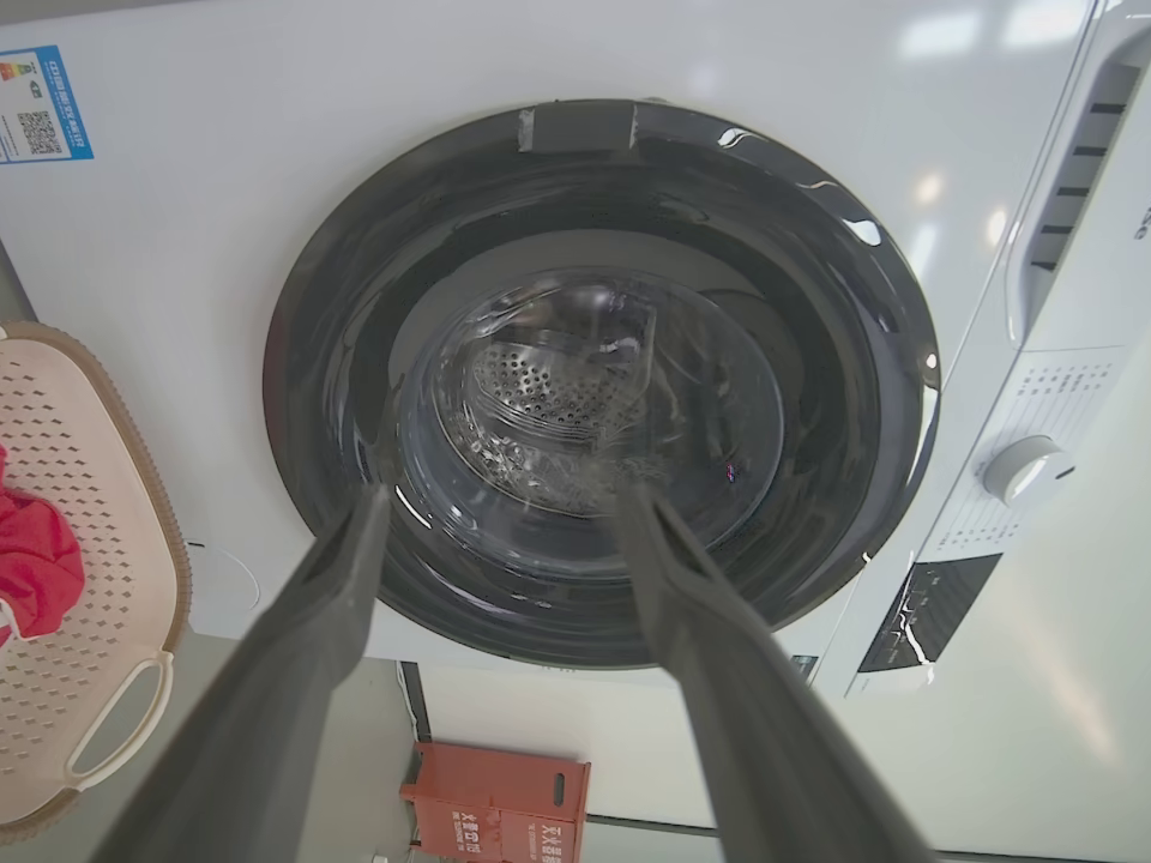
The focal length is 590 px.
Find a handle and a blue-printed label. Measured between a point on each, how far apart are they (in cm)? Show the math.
Handle: pixel (78, 780), depth ≈ 38.6 cm
Blue-printed label: pixel (4, 91), depth ≈ 37.3 cm
Difference in the image plane ≈ 46.8 cm
Depth difference = 38.6 - 37.3 = 1.3 cm
Distance = √(difference in the image plane² + depth difference²) = √(46.8² + 1.3²) = 46.8 cm
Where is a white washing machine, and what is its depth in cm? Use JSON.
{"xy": [516, 255], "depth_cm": 38.3}
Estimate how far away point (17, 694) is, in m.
0.424
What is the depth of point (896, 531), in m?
0.464
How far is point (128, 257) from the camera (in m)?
0.421
